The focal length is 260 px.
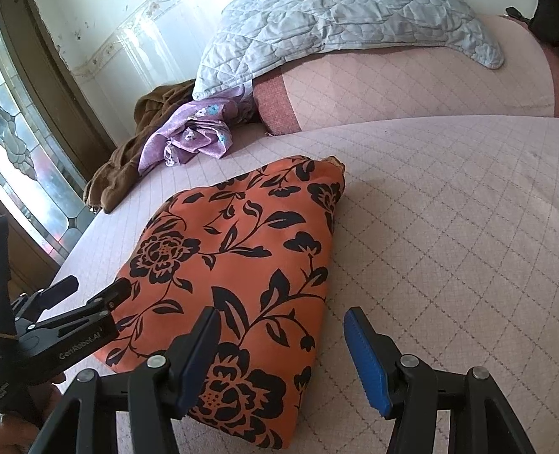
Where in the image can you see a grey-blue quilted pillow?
[342, 18]

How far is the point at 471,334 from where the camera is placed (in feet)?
0.468

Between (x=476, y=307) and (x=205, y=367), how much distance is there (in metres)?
0.200

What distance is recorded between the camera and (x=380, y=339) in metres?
0.086

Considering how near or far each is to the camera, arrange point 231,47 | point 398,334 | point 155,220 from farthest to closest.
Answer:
point 231,47, point 155,220, point 398,334

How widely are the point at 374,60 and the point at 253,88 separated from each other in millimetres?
279

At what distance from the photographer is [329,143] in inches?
16.40

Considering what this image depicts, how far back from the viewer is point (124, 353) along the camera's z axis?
173 mm

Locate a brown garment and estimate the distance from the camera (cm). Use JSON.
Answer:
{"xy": [124, 156], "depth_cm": 61.4}

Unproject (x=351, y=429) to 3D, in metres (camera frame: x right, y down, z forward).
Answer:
(0.049, 0.136, 0.129)

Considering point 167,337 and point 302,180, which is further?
point 302,180

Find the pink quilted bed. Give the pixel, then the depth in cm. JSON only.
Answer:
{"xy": [463, 240], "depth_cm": 20.1}

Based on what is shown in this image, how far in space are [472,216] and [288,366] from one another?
0.230 meters

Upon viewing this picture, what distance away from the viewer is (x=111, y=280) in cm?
35.4

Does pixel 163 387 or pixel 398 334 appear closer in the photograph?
pixel 163 387

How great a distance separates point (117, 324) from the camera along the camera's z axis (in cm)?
19.8

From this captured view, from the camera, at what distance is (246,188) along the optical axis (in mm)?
286

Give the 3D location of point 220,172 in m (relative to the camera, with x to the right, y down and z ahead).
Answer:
(-0.113, -0.106, 0.478)

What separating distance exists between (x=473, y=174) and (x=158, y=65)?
3.411 ft

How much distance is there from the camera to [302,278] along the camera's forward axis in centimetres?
18.3
